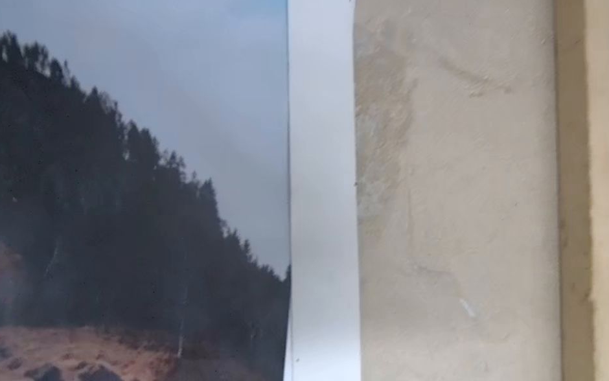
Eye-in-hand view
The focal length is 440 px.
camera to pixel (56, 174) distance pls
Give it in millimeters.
approx. 168 mm
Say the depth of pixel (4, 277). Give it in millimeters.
approx. 162 mm
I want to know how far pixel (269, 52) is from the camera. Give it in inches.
approx. 7.1 in
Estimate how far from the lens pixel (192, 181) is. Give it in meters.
approx. 0.169 m
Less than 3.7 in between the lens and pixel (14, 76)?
no
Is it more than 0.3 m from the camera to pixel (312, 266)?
no
